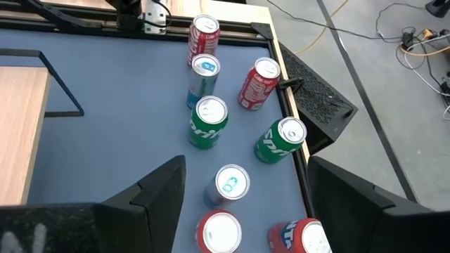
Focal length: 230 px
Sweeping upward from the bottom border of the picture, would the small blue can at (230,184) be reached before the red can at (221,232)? no
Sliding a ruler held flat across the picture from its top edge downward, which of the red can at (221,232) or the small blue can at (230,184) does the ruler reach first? the small blue can
